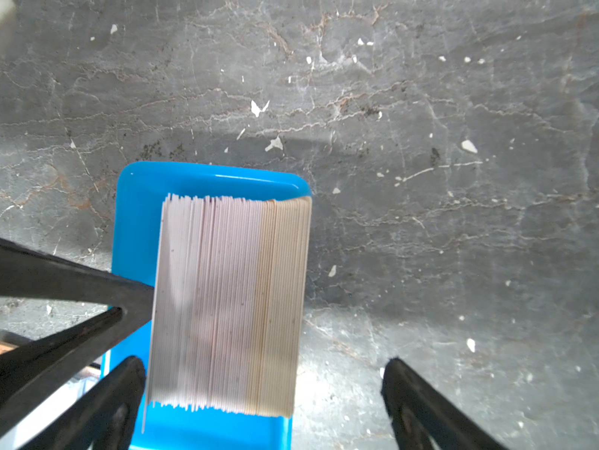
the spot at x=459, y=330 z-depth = 15.9 cm
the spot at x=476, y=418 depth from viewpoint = 15.8 cm
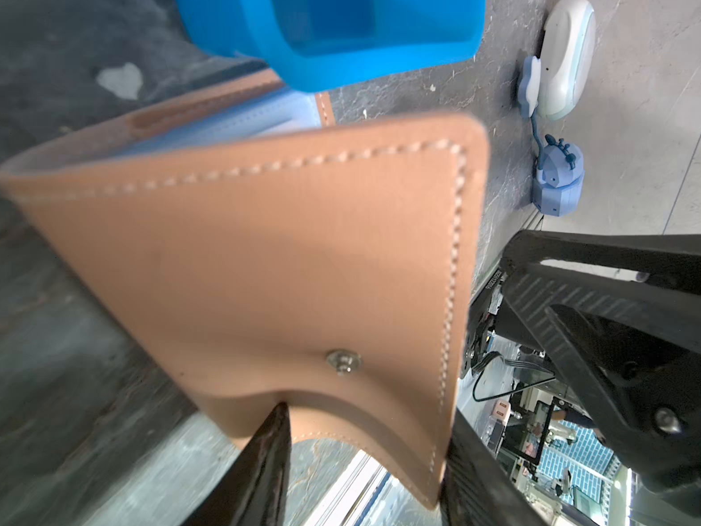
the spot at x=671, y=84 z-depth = 39.2 cm
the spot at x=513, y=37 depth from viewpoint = 23.0 cm
